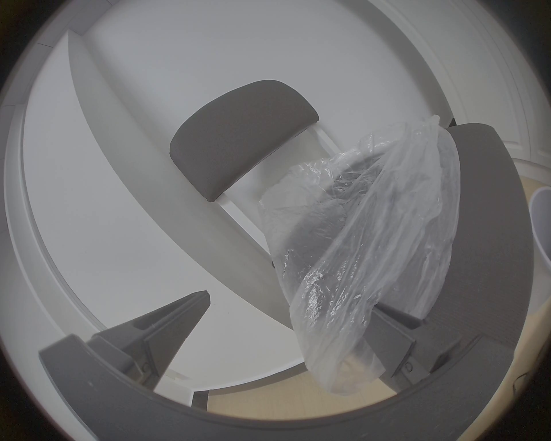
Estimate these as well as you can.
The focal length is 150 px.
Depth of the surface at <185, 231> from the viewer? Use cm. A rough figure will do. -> 27 cm
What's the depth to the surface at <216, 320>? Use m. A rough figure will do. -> 0.28 m
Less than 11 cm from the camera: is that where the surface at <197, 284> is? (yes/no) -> no
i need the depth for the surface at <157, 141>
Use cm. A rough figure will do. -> 41 cm
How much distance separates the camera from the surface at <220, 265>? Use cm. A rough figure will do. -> 30 cm
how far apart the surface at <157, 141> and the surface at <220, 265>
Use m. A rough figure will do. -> 0.50 m
